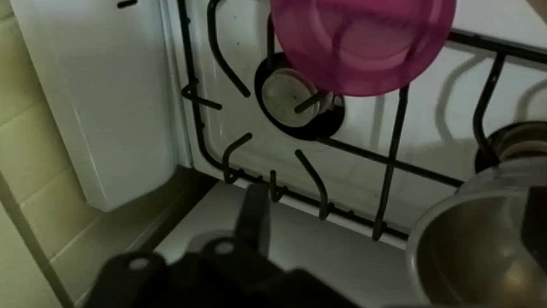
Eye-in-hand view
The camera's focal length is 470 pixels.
Q1. Give a pixel on the purple bowl, and its distance along the optical axis in inches. Answer "unknown" if you can't see it.
A1. x=367, y=9, 13.9in

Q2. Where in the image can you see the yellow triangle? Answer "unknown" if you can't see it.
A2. unknown

Q3. The spot at x=537, y=23 vs the spot at x=200, y=161: is the first one nearer the camera?
A3. Yes

Q4. Check whether the distance from the camera to the stove located at x=399, y=196 is below 12in. Answer "unknown" if you can't see it.
A4. No

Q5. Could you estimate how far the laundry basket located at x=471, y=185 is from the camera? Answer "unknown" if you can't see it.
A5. unknown

